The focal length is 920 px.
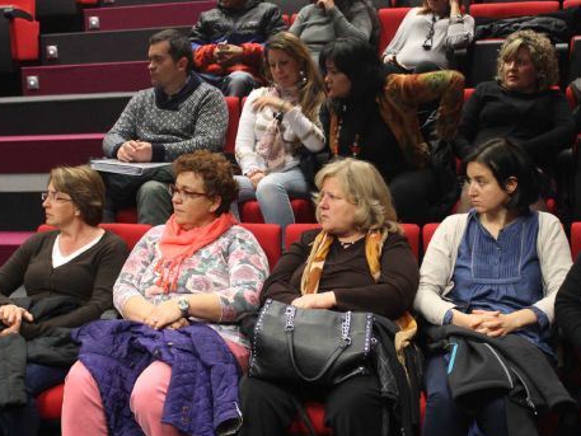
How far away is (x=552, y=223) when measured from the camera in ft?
6.57

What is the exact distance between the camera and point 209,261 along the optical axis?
2167 millimetres

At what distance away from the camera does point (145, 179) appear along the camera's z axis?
2.70 m

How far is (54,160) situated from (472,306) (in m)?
2.09

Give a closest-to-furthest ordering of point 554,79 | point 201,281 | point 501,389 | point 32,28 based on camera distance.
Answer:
point 501,389
point 201,281
point 554,79
point 32,28

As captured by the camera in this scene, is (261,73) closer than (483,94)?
No

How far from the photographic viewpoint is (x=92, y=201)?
2.32 meters

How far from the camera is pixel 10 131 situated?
389 centimetres

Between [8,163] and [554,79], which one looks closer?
[554,79]

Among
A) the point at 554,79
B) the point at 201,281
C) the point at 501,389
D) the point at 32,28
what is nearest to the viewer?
the point at 501,389

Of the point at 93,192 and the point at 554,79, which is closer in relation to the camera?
the point at 93,192

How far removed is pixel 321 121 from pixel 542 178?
0.65 meters

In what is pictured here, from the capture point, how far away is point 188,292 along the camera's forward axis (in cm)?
215

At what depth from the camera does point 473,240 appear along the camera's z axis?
80.2 inches

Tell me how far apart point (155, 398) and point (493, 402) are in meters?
0.68

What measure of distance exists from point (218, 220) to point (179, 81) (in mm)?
817

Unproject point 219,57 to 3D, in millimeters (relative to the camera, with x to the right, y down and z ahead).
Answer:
(-269, -607, 3486)

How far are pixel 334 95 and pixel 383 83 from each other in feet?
0.46

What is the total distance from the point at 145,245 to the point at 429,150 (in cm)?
83

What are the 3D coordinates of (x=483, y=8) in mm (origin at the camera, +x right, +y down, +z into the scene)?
(776, -843, 3645)

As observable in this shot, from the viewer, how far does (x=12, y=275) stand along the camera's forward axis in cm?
233

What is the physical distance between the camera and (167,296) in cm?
215

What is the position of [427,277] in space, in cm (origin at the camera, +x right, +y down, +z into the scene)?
(31, 13, 204)
